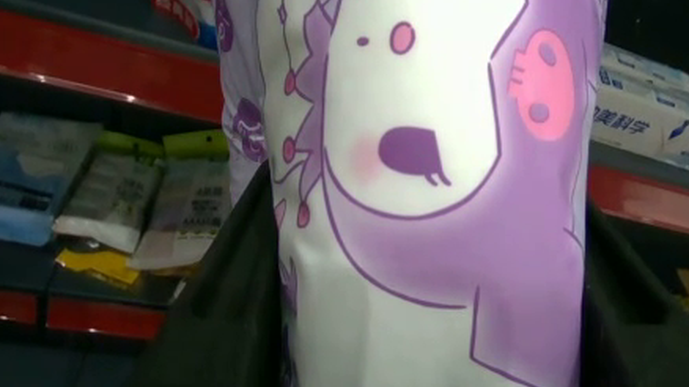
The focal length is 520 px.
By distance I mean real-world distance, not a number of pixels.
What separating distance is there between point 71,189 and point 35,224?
6.4cm

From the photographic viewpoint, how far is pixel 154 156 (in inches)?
31.28

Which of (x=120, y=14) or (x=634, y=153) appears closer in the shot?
(x=120, y=14)

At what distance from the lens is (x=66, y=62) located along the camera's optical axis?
1.179 feet

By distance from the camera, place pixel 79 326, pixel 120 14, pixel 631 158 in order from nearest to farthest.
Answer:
pixel 120 14 < pixel 631 158 < pixel 79 326

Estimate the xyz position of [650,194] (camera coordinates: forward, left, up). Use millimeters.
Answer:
(481, -285, -1)

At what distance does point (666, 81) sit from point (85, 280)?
705mm

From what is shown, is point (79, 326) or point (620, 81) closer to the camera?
point (620, 81)

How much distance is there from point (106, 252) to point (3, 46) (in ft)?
1.324

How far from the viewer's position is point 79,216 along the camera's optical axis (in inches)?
27.02

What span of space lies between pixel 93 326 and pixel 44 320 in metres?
0.058

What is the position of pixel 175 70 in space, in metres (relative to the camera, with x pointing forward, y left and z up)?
(0.370, 0.119, 0.087)

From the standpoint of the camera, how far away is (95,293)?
0.683 meters

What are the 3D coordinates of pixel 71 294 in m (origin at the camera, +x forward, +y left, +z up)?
(0.674, 0.345, -0.128)

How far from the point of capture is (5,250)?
2.216 ft

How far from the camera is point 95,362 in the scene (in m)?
0.975

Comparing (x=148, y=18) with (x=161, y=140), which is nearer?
(x=148, y=18)

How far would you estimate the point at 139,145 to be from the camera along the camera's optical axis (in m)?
0.799

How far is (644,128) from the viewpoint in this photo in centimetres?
46.3

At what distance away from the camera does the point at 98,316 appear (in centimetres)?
68.6

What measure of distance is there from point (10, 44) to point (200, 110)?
126 millimetres

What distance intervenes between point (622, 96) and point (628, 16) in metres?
0.409

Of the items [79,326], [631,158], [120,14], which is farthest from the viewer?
[79,326]
